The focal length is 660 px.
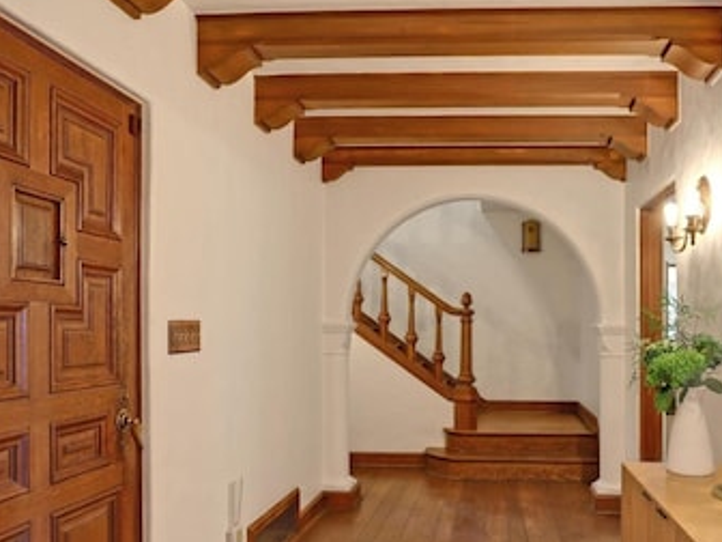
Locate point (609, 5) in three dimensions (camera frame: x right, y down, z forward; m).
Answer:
(1.06, -1.13, 2.76)

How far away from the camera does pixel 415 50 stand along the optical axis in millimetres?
3042

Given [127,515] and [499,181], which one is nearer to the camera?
[127,515]

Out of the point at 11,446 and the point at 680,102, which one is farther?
the point at 680,102

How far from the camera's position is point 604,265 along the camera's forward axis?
16.0ft

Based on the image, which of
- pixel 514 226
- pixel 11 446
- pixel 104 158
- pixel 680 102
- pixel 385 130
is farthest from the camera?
pixel 514 226

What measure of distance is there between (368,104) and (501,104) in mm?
758

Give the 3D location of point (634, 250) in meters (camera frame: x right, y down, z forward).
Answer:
(1.99, -0.15, 4.56)

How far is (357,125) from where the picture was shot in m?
4.44

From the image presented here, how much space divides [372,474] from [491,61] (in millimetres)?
4003

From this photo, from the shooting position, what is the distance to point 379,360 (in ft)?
21.1

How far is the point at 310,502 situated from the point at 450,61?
3117 millimetres

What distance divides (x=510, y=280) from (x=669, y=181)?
3993mm

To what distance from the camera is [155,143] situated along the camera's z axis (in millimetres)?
2793

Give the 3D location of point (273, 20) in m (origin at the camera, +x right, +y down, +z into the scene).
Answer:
(-0.35, -1.08, 3.10)

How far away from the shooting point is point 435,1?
285 cm

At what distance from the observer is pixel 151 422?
8.81 ft

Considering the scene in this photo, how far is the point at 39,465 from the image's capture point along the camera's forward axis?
2.14 m

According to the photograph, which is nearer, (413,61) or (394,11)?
(394,11)

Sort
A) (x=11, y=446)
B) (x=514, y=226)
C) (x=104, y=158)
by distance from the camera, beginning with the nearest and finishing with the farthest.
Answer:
(x=11, y=446) → (x=104, y=158) → (x=514, y=226)

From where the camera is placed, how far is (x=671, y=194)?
3.69 meters

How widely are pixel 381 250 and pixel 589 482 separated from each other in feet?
12.0

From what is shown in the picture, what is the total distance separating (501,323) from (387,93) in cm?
425
